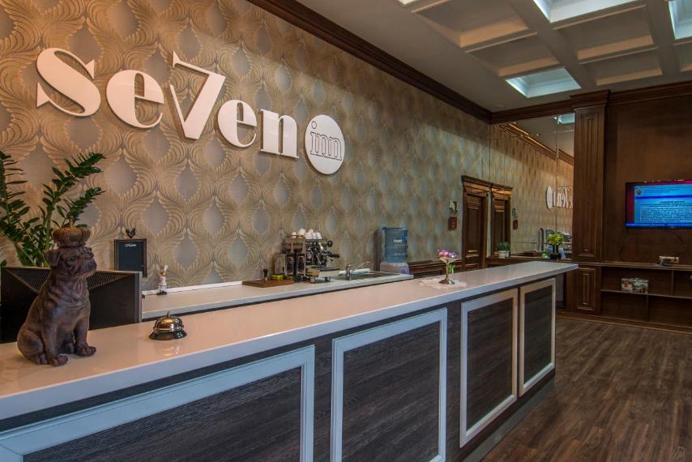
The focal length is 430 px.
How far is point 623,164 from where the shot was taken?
659 centimetres

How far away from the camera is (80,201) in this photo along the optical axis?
2427 mm

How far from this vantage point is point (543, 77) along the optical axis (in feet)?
21.3

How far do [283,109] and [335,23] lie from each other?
122cm

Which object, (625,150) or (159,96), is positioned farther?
(625,150)

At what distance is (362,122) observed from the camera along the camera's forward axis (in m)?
4.95

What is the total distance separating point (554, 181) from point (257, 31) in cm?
1029

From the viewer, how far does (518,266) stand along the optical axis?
3704mm

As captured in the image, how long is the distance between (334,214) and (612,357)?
11.1 feet

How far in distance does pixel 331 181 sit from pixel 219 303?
2174 mm

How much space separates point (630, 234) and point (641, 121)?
5.54ft

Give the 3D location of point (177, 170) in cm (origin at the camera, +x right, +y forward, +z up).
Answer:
(-125, 314, 45)

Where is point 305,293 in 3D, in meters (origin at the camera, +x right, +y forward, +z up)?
(-0.31, 3.34, -0.48)

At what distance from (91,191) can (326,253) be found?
2.14m

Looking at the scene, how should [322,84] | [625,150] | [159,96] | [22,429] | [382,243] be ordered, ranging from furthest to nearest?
[625,150]
[382,243]
[322,84]
[159,96]
[22,429]

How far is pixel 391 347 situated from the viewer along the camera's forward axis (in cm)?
184

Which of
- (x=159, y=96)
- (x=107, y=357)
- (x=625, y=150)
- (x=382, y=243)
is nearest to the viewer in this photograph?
(x=107, y=357)

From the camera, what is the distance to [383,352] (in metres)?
1.80

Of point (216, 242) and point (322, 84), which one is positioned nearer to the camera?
point (216, 242)

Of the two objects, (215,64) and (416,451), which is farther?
(215,64)

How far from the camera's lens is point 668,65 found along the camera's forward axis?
5.50 meters

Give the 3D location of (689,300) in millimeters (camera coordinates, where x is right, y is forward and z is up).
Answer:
(4638, 5939, -933)

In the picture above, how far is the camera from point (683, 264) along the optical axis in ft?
20.3
